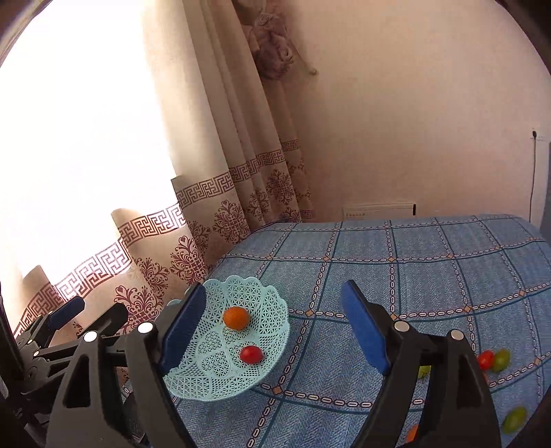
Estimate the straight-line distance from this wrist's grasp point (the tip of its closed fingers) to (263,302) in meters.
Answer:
0.194

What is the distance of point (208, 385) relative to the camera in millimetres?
209

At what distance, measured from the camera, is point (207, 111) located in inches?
18.90

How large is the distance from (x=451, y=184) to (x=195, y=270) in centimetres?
118.8

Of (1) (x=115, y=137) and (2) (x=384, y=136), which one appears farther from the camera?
(2) (x=384, y=136)

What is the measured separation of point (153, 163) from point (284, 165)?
1.666ft

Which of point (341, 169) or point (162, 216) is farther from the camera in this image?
point (341, 169)

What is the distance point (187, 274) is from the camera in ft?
1.446

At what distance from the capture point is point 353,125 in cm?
88.9

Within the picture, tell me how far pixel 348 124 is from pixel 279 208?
21.50 inches

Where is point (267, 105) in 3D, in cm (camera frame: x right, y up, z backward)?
(-2.4, 43.3, -67.2)

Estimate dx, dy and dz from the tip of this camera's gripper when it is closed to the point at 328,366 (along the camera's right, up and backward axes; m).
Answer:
(0.065, -0.133, -0.082)

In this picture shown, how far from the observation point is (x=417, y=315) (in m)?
0.229

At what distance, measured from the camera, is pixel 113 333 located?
0.343ft

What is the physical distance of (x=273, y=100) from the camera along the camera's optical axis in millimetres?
911

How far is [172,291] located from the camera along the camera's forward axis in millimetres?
468

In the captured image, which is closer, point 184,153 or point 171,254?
point 171,254

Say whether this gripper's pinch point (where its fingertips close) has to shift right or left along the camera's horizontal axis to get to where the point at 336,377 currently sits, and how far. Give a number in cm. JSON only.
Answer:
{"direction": "right", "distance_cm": 7.3}

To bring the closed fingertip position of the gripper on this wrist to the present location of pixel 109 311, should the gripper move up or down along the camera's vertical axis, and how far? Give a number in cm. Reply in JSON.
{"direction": "down", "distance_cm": 2.7}

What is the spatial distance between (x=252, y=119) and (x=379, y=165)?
2.160 feet

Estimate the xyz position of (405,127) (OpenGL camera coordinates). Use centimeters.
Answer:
(62.4, 47.2, -78.3)

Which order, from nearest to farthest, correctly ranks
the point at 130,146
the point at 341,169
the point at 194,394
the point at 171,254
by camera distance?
1. the point at 194,394
2. the point at 130,146
3. the point at 171,254
4. the point at 341,169

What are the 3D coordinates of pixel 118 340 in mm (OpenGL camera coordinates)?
(-67, -49, -64)

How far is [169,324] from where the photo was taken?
0.243 ft

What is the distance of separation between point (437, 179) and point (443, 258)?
797mm

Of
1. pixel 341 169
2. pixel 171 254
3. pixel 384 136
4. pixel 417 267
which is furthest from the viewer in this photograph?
pixel 341 169

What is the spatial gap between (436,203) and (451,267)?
0.845m
